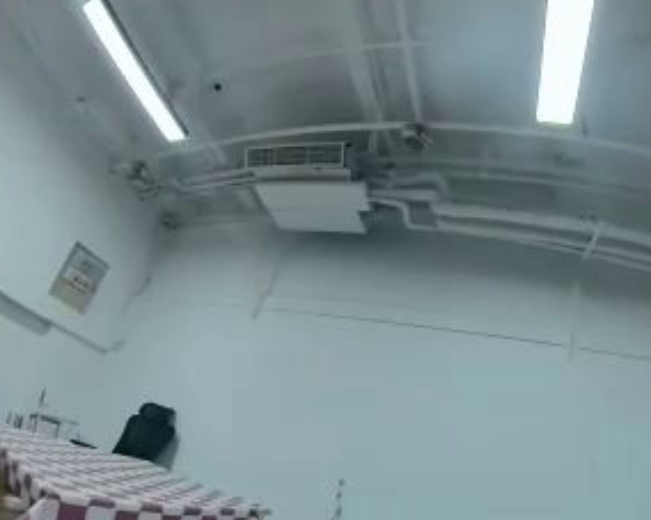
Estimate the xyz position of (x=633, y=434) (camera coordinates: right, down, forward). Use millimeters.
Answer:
(1817, 972, 1328)

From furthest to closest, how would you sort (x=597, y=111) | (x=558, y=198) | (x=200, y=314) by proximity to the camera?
(x=200, y=314) > (x=558, y=198) > (x=597, y=111)

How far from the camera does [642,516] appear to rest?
1.000m

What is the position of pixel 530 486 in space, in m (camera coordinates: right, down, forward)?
(1.108, 1.290, 1.449)

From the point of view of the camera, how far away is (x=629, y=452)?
127.6cm

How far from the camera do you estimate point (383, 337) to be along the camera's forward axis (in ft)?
8.195

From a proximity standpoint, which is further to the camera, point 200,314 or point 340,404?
point 200,314

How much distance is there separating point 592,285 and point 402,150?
1779 millimetres

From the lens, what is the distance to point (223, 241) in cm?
395.7

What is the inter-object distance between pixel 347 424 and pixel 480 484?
98.3 centimetres

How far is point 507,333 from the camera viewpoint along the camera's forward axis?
6.978 feet

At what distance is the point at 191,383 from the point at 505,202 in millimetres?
2967

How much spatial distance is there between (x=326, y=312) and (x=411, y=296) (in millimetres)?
684

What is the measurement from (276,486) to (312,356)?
3.199 feet

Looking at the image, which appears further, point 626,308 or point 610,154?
point 610,154

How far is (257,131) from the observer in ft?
10.996

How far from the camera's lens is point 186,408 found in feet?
9.396

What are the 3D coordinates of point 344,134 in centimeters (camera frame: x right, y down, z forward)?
(11.2, -99.7, 295.4)

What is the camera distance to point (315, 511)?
76.11 inches

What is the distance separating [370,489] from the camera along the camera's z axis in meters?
1.874

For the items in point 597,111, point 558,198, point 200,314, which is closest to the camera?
point 597,111

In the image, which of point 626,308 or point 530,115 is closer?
point 626,308

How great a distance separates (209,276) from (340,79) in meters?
2.114
